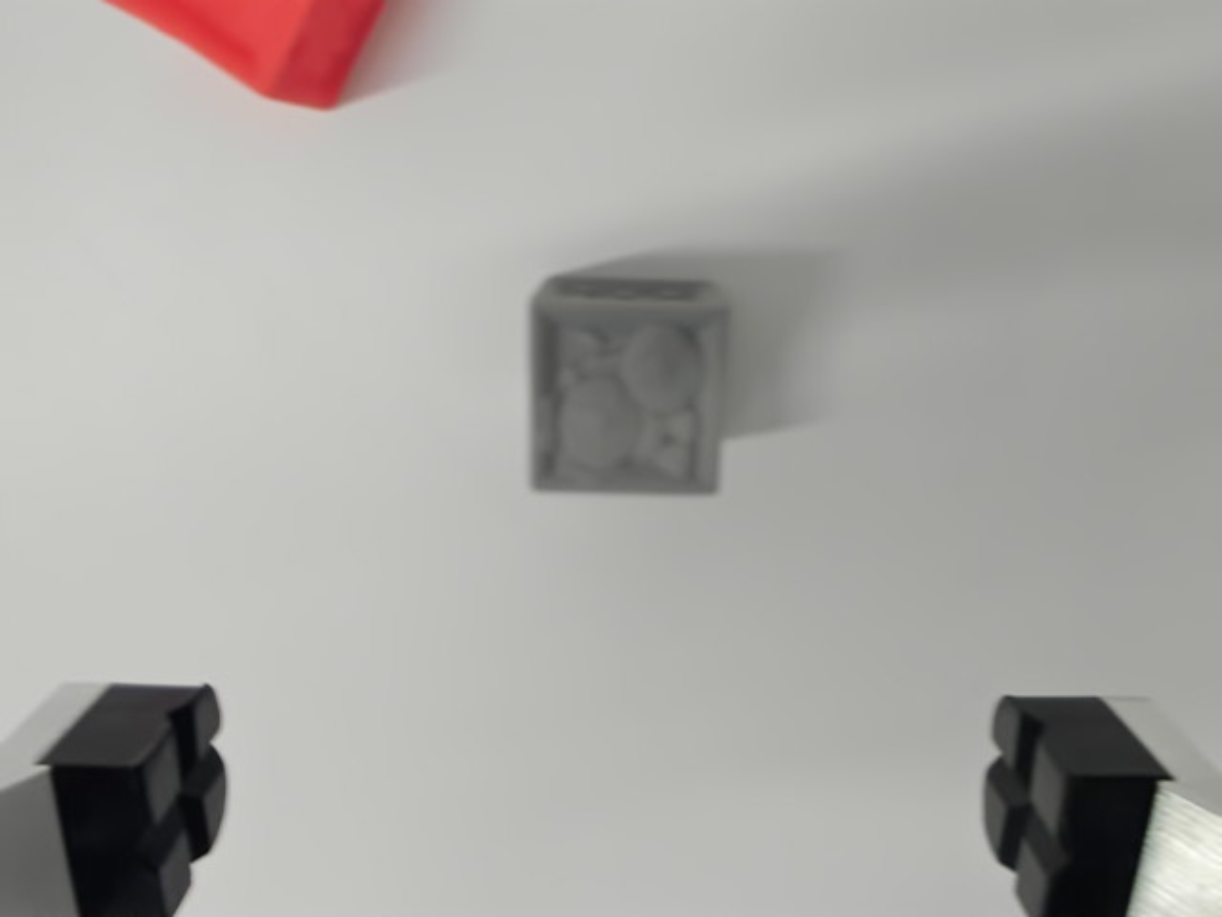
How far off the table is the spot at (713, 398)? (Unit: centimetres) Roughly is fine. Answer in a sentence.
The spot at (713, 398) is 5 cm above the table.
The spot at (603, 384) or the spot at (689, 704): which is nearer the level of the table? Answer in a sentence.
The one that's lower is the spot at (689, 704).
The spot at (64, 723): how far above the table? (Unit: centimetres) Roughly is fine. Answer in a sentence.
Relative to the table, the height of the spot at (64, 723) is 23 cm.
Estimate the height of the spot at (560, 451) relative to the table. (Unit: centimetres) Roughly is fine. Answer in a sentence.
The spot at (560, 451) is 5 cm above the table.
